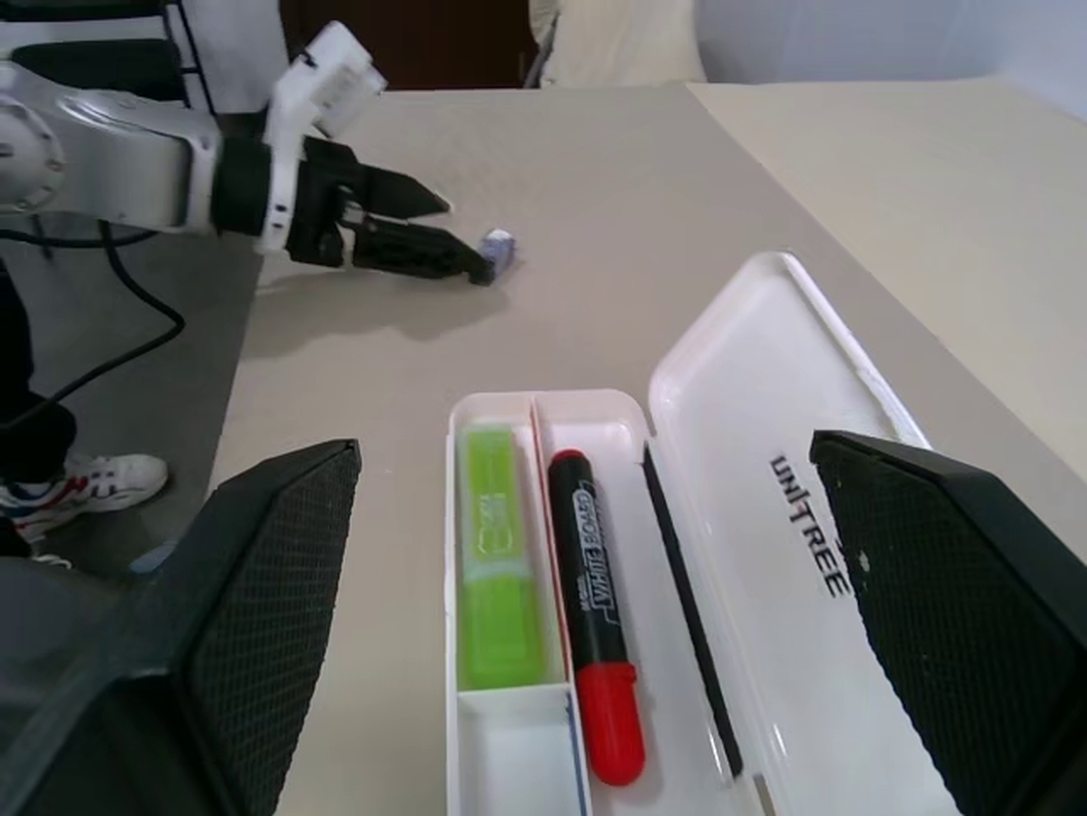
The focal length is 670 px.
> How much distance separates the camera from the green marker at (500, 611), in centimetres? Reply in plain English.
The estimated depth of the green marker at (500, 611) from the camera is 23.4 cm.
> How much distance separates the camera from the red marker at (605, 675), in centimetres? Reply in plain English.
The estimated depth of the red marker at (605, 675) from the camera is 21.7 cm.
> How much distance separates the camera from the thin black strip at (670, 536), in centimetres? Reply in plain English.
The estimated depth of the thin black strip at (670, 536) from the camera is 26.8 cm.
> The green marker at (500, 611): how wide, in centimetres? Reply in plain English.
For the green marker at (500, 611), the width is 2.5 cm.
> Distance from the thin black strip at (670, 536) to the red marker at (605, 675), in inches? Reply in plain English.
Between the red marker at (605, 675) and the thin black strip at (670, 536), the distance is 2.7 in.
